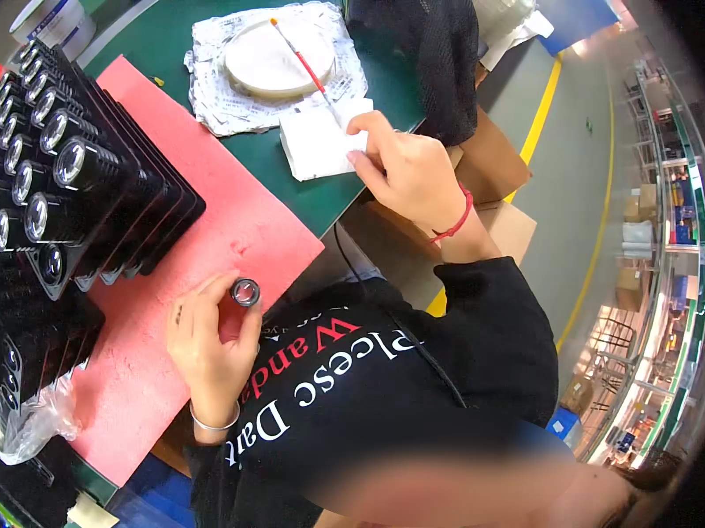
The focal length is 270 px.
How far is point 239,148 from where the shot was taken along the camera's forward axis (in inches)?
9.28

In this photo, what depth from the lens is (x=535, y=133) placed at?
4.431ft

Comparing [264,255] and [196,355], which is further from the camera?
[264,255]

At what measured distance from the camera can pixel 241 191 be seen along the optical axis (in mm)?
231

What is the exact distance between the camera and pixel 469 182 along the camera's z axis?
857 mm

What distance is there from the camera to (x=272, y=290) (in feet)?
0.81

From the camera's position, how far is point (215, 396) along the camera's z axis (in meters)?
0.20

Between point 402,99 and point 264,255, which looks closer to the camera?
point 264,255

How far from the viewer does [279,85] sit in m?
0.23

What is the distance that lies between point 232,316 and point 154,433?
0.677ft

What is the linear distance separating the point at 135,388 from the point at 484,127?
3.425 ft

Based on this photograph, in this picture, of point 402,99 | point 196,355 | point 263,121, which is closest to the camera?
point 196,355

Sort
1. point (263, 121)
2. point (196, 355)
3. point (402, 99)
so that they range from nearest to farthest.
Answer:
point (196, 355) → point (263, 121) → point (402, 99)

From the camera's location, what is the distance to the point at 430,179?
220mm

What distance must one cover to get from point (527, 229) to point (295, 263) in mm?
916

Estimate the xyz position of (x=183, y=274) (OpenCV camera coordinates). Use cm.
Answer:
(-16.0, 1.1, 22.3)

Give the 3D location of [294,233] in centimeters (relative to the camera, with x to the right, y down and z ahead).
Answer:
(-5.4, -2.9, 24.8)

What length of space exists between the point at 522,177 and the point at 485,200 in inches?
6.97

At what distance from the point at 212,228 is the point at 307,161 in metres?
0.11

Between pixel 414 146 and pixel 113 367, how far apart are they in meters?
0.39

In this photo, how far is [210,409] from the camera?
0.686ft

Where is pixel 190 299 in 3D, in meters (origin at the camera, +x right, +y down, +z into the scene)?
(-0.128, 0.029, 0.186)
